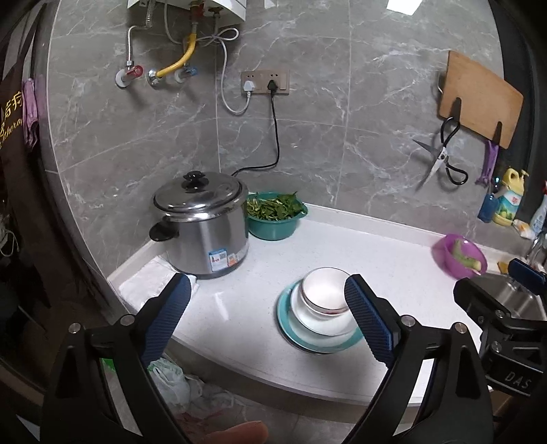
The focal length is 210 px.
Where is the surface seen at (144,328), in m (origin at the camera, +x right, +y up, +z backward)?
(-0.049, -0.043, -0.066)

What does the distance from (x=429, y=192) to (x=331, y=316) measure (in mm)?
599

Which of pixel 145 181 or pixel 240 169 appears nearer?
pixel 145 181

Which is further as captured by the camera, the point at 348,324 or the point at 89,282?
the point at 89,282

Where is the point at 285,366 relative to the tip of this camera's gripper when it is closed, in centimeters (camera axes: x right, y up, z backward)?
(3.7, -27.2, -24.1)

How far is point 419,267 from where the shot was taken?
2.022 feet

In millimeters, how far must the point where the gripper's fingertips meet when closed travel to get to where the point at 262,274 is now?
490

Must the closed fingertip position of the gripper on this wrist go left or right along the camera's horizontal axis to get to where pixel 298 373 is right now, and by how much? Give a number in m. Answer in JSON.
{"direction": "right", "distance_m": 0.063}

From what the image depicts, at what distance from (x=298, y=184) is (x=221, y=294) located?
1.640 ft

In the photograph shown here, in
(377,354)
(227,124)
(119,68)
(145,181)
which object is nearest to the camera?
(377,354)

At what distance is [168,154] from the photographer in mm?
608

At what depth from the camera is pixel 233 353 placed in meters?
0.40

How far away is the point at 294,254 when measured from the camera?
0.68 m

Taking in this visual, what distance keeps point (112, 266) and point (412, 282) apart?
36.25 inches

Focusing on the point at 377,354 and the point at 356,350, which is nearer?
the point at 377,354

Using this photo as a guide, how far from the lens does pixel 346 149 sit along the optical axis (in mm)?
675

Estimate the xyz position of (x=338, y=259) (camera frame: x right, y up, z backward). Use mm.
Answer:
(232, -124, -666)

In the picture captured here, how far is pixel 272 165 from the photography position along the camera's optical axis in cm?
81.1

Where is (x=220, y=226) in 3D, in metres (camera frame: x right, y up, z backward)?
(-0.114, -0.012, -0.500)

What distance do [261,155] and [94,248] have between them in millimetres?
664

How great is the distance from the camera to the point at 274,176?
2.742 ft

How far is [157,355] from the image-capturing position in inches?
2.69

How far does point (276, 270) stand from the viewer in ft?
2.03

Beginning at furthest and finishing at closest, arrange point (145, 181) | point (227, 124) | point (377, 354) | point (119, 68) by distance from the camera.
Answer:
point (227, 124) > point (145, 181) > point (119, 68) > point (377, 354)

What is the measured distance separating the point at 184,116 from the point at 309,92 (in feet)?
1.42

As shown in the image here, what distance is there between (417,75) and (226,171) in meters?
0.85

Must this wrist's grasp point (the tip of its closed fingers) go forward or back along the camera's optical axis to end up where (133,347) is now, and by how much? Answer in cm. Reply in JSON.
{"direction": "back", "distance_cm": 7.4}
